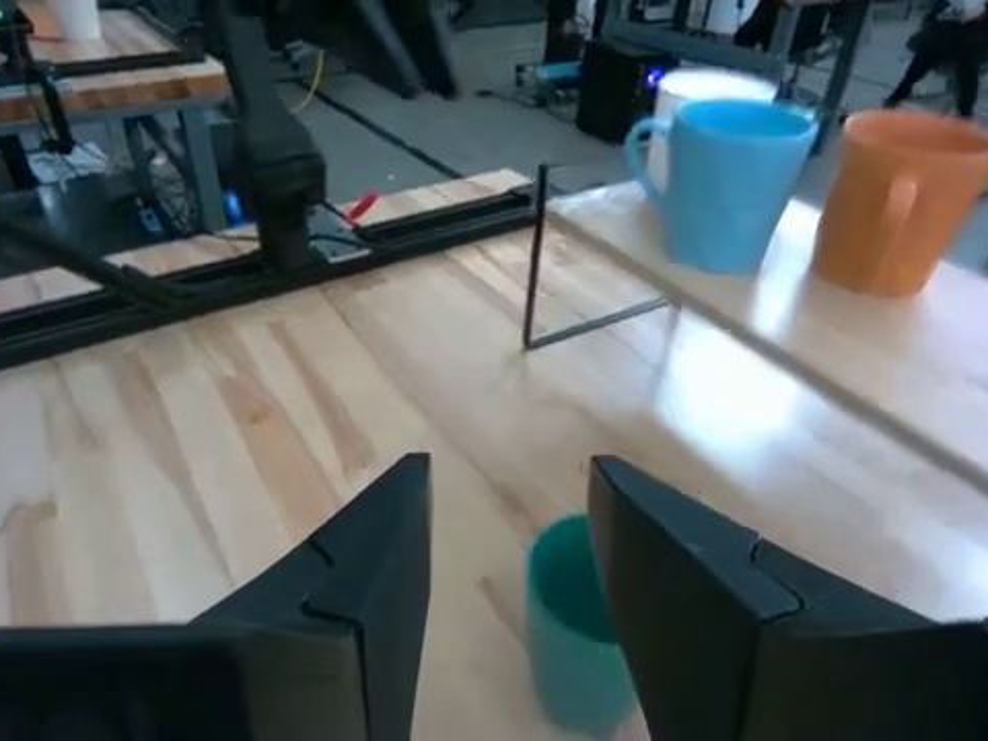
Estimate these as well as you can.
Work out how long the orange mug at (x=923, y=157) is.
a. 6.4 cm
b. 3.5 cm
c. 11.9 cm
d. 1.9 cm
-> c.
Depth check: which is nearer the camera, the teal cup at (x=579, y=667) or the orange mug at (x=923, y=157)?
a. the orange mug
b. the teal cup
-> b.
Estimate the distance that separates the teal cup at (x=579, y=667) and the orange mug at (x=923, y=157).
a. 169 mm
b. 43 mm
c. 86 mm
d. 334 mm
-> d.
